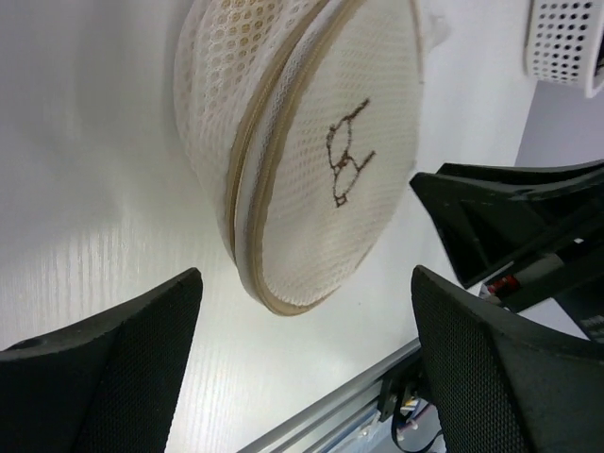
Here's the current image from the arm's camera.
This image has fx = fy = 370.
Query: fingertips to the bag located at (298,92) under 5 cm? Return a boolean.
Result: false
